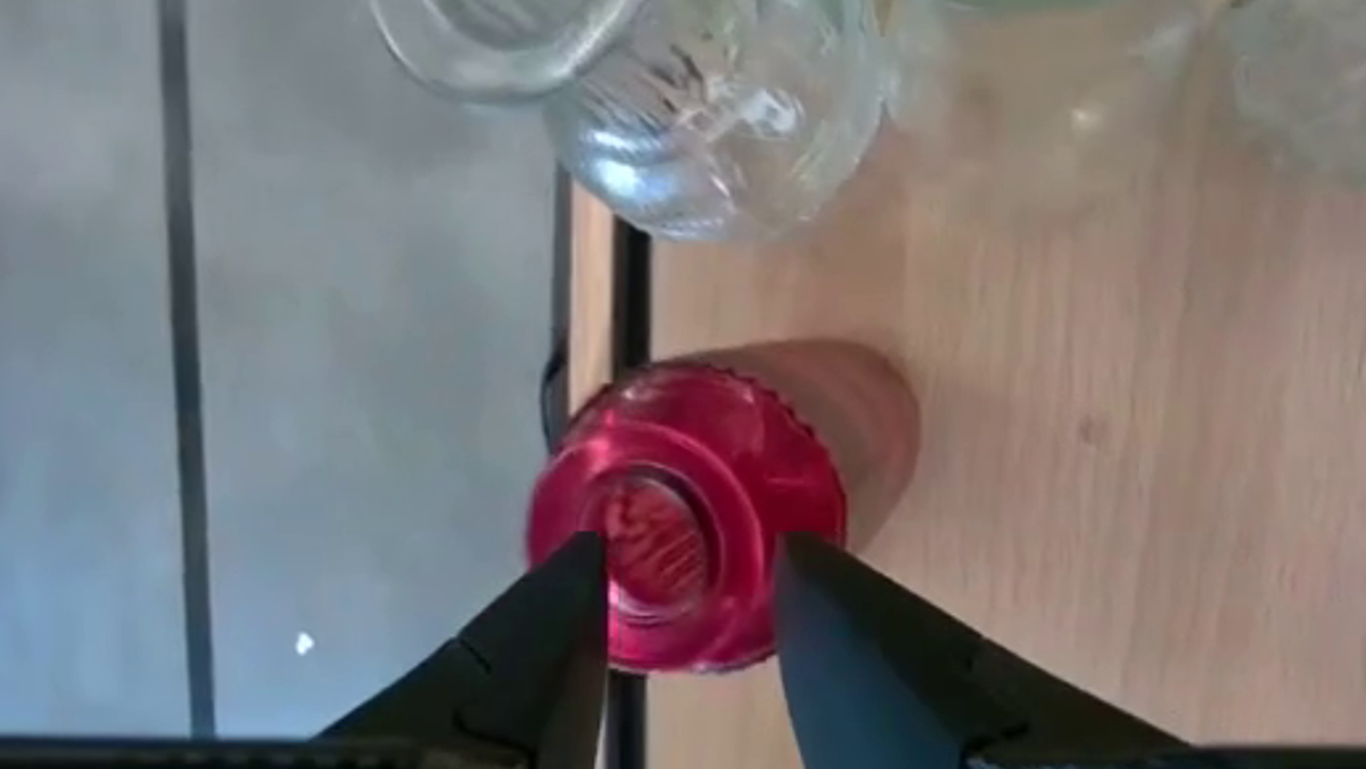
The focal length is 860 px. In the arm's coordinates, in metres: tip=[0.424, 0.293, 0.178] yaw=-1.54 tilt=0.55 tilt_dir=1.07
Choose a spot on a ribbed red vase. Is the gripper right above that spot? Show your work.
Ribbed red vase: at (743, 445)
Spot straight below the gripper: (703, 572)
Gap right in the image ≈ 0.002 m
Gap up in the image ≈ 0.016 m
Image right, in the arm's axes = (cos(yaw), sin(yaw)) = (cos(-1.54), sin(-1.54)) = (0.031, -1.000)
Image up, in the arm's axes = (-sin(yaw), cos(yaw)) = (1.000, 0.031)
Move = gap right · image right + gap up · image up = 0.002 · (0.031, -1.000) + 0.016 · (1.000, 0.031) = (0.016, -0.002) m
Goal = tip + move = (0.424, 0.293) + (0.016, -0.002) = (0.440, 0.291) m
Length of the move = √(0.016² + (-0.002)²) = 0.016 m
Lined up (within 0.02 m)? 0.016 < 0.02, so yes
